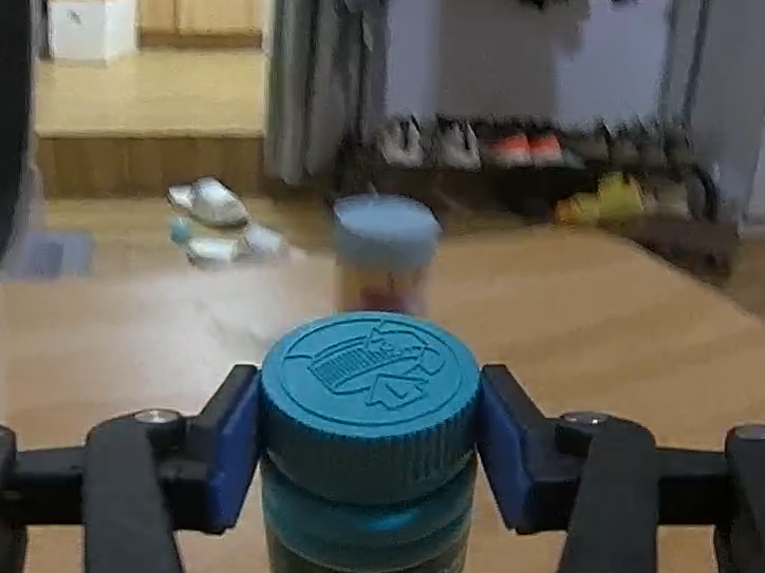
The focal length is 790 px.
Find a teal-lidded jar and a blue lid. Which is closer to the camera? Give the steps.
Teal-lidded jar: pixel (371, 420), depth ≈ 13.2 cm
Blue lid: pixel (377, 229), depth ≈ 37.2 cm
Compare the depths: 13.2 < 37.2
Answer: teal-lidded jar
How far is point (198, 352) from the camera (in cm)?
39.8
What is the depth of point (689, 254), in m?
1.868
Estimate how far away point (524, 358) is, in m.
0.418
